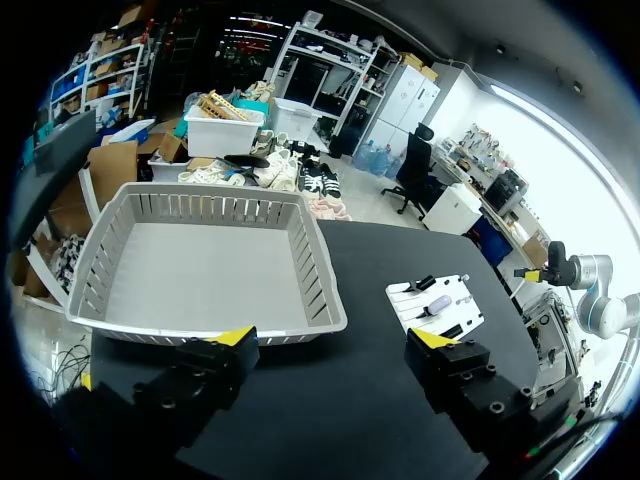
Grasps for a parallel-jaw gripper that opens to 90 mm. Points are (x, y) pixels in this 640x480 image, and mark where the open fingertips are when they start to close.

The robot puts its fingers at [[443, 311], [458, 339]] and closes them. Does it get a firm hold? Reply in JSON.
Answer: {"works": false, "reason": "finger_hits_object"}

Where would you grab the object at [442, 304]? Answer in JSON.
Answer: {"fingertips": [[428, 298], [440, 318]]}

